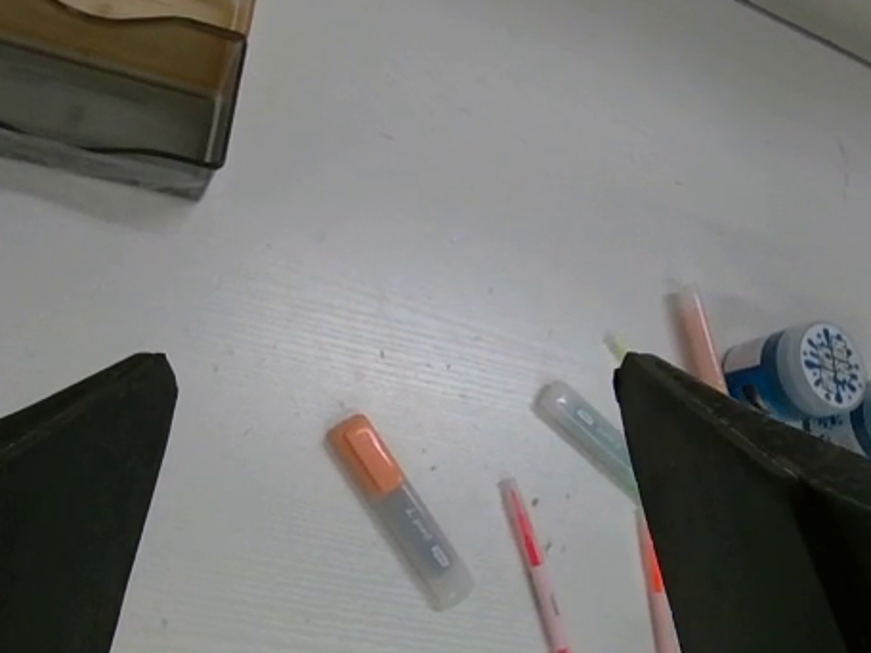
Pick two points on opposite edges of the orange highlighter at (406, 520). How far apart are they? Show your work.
True size ~ 11.8 cm
Edges: (342, 422), (459, 601)
Size in the image = sqrt((459 - 342)**2 + (601 - 422)**2) = 214 px
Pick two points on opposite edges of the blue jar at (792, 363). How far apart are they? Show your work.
True size ~ 6.1 cm
Edges: (785, 328), (803, 418)
Size in the image = sqrt((803 - 785)**2 + (418 - 328)**2) = 92 px
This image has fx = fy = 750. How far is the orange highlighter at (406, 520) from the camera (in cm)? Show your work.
Depth = focal length * true size / size in the image = 750 * 11.8 / 214 = 41.4 cm
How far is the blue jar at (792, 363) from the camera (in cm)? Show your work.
Depth = focal length * true size / size in the image = 750 * 6.1 / 92 = 49.7 cm
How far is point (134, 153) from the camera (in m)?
0.369
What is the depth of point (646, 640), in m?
0.457
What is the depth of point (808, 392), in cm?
48.7
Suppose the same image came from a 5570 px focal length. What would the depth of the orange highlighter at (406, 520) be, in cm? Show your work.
Depth = focal length * true size / size in the image = 5570 * 11.8 / 214 = 307.1 cm
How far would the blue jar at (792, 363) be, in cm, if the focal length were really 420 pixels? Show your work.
Depth = focal length * true size / size in the image = 420 * 6.1 / 92 = 27.8 cm
